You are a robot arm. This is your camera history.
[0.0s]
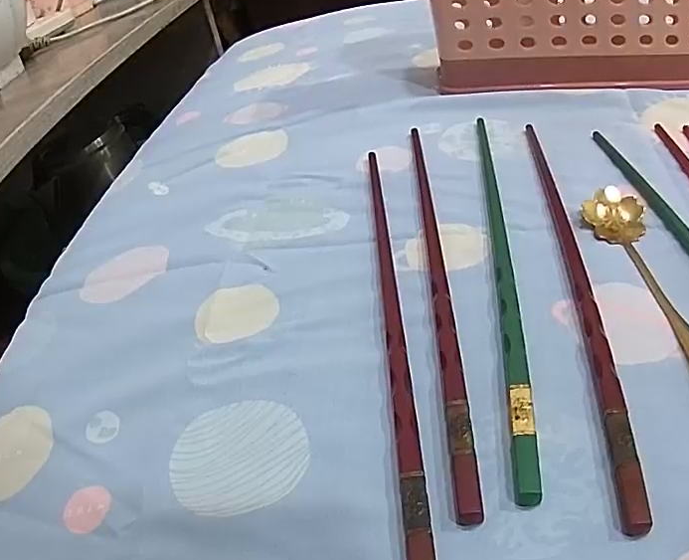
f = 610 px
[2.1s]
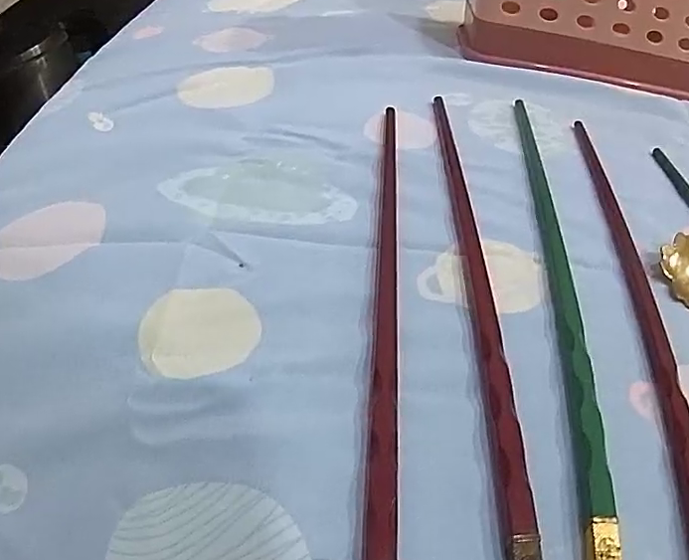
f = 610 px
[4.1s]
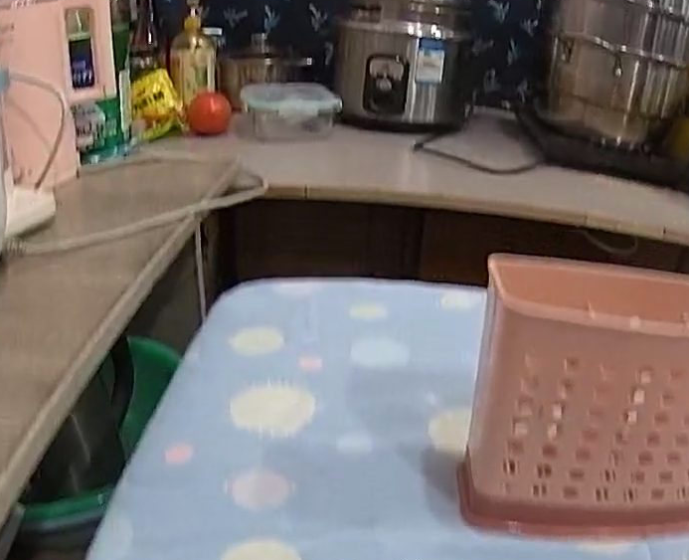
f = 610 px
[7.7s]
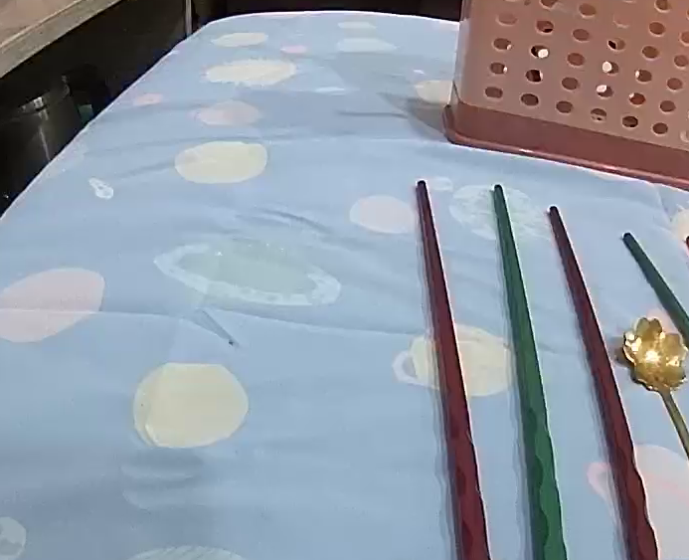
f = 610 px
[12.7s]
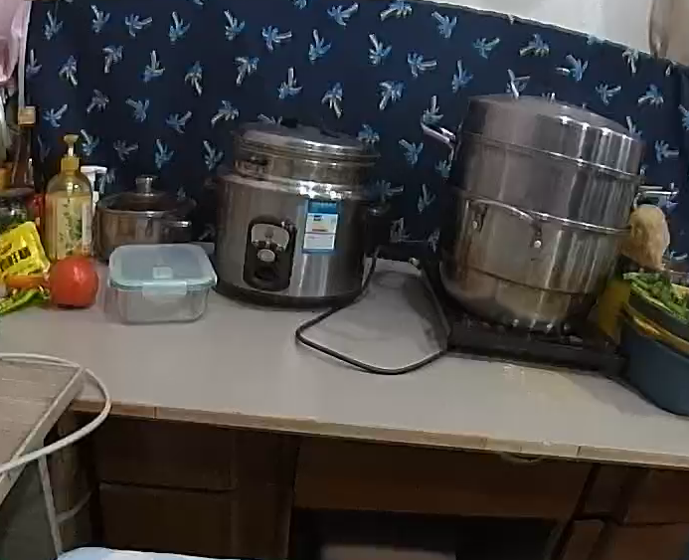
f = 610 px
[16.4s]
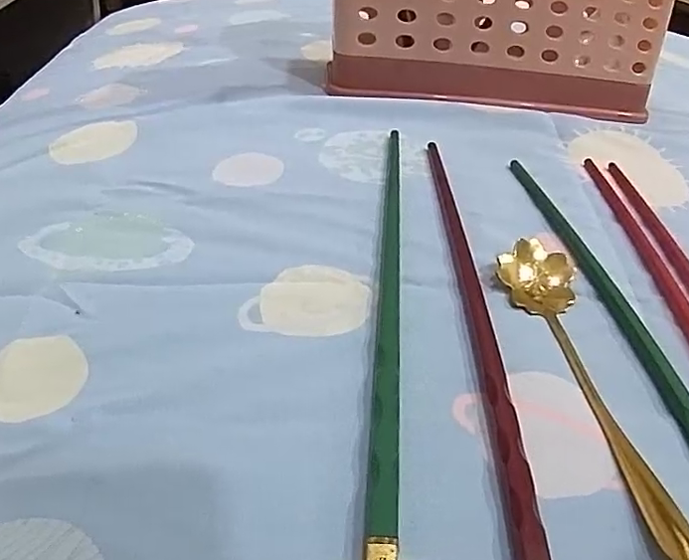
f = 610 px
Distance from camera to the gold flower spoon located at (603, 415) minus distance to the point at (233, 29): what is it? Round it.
about -27 cm

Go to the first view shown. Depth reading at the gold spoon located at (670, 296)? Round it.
about 21 cm

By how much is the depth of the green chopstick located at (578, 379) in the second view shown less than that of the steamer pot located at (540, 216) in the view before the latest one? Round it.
64 cm

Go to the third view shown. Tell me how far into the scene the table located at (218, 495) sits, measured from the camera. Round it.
about 35 cm

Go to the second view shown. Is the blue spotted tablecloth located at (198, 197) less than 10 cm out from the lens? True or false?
false

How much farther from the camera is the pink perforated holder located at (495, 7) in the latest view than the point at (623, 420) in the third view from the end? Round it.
11 cm

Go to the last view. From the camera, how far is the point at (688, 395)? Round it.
about 16 cm

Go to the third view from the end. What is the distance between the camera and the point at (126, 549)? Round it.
about 14 cm

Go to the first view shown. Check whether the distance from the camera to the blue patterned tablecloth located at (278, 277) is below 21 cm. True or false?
false

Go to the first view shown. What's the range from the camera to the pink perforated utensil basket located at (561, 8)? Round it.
about 33 cm

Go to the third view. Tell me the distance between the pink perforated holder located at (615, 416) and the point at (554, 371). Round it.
about 5 cm

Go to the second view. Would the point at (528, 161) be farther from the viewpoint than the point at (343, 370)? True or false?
true

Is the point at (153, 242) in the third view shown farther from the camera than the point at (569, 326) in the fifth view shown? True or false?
false

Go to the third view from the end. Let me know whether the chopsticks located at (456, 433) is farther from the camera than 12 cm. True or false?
true

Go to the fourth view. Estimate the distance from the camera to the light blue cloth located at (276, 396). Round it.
about 18 cm

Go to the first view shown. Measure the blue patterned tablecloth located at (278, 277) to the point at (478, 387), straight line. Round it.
about 10 cm

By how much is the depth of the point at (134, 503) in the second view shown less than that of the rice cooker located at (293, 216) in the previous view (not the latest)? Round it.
74 cm

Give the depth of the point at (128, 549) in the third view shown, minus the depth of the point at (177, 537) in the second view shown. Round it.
18 cm

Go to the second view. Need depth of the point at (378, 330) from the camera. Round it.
about 17 cm

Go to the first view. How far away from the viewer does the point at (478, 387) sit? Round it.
about 19 cm

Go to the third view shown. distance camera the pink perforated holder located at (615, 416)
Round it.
about 29 cm

